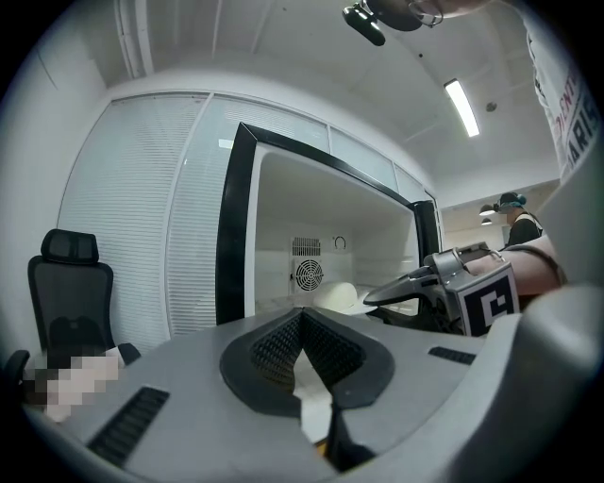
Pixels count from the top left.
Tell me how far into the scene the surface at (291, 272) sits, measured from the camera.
33.2 centimetres
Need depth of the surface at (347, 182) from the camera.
17.5 centimetres
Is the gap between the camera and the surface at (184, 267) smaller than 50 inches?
Yep
